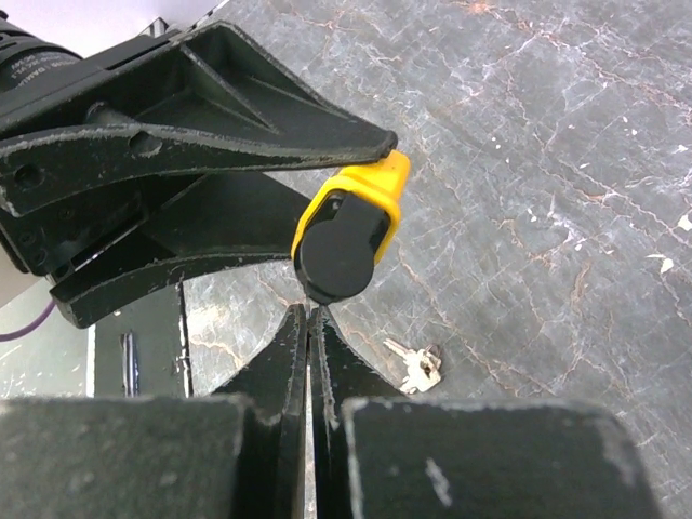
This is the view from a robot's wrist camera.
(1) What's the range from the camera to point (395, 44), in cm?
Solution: Approximately 40.9 cm.
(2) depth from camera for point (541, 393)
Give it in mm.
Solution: Approximately 261 mm.
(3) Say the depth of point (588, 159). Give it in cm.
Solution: Approximately 29.5 cm.
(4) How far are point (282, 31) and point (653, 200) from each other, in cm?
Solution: Approximately 39.0 cm.
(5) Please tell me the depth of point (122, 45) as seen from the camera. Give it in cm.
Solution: Approximately 15.9 cm.
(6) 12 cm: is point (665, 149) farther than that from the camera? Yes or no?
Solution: Yes.
